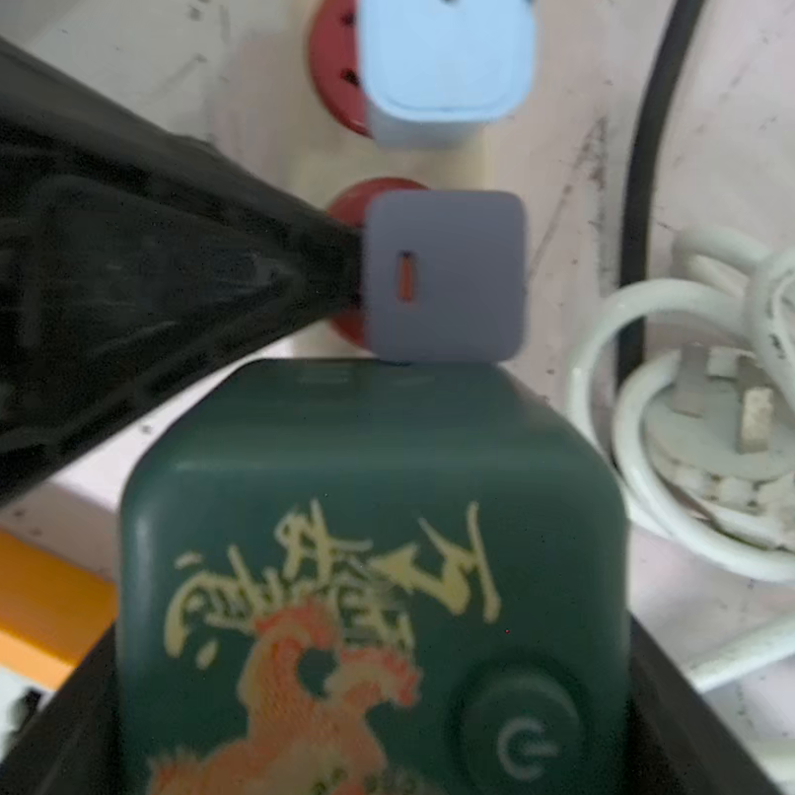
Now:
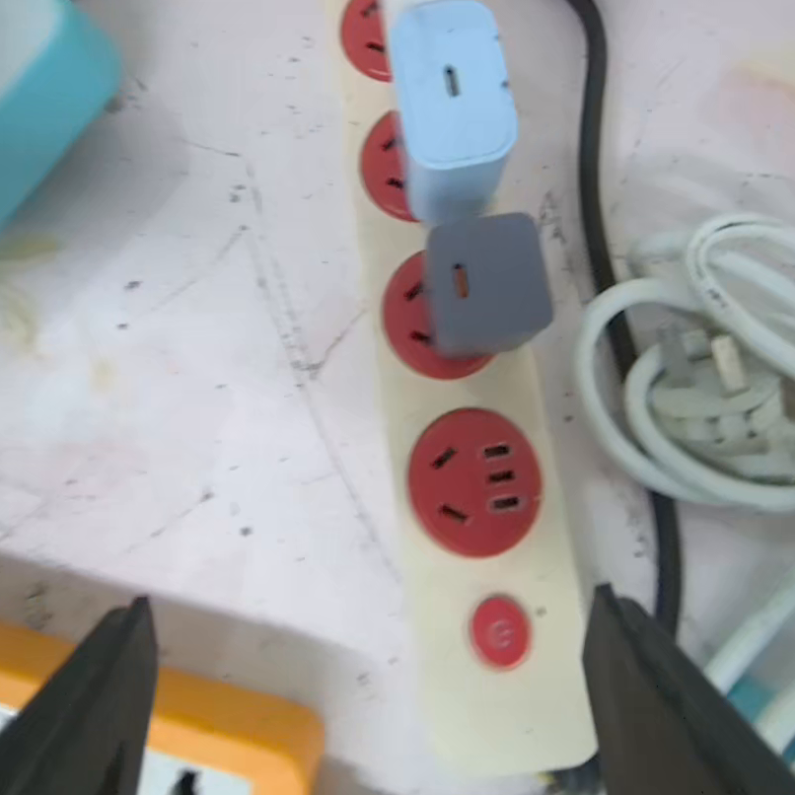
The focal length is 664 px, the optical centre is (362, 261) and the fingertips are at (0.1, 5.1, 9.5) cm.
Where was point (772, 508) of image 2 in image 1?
[739, 570]
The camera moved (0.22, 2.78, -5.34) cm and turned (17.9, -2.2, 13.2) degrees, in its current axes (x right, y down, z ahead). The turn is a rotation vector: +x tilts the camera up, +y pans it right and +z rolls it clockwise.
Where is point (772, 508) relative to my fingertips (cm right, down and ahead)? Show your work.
Same point in image 1: (739, 570)
Lens distortion: small
Corrected for the turn = (739, 570) rotated by (-17.9, 2.2, -13.2) degrees = (961, 755)
Parallax in y = 755 − 508 = 247 px
Pixels from centre = 755 − 261 = 494 px
Depth = (focal length × move down − pixels from centre × move ahead) / parallax = (664 × 2.78 − 494 × (-5.34)) / 247 = (1845.92 − (-2637.96)) / 247 = 4483.88 / 247 = 18.2 cm
Right of the camera ≈ 11.3 cm
Down from the camera ≈ 6.3 cm
From the fingertips = (right, down, depth) − fingertips = (11.3, 6.3, 18.2) − (0.1, 5.1, 9.5) = (11.2, 1.2, 8.7) cm
Is that point where the fingertips would close? no
